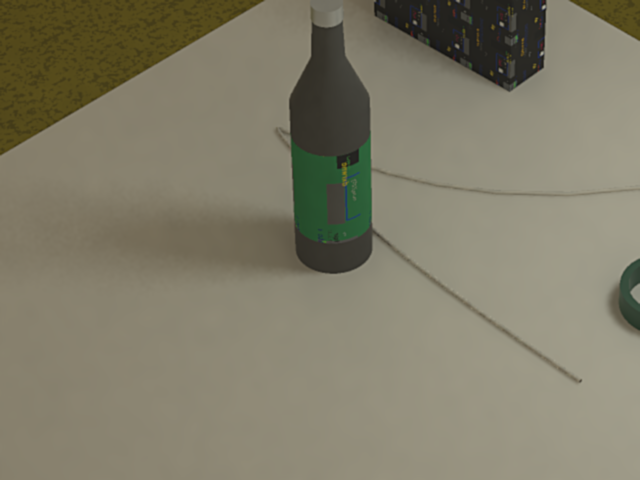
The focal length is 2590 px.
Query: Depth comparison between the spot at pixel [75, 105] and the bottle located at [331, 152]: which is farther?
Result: the spot at pixel [75, 105]
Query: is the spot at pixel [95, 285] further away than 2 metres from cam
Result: yes
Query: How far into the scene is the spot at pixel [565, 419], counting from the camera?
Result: roughly 2.36 metres
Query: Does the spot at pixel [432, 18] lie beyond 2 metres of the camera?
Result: yes
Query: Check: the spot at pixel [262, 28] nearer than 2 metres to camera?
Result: no
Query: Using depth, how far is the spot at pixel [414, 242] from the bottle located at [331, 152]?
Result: roughly 0.18 metres
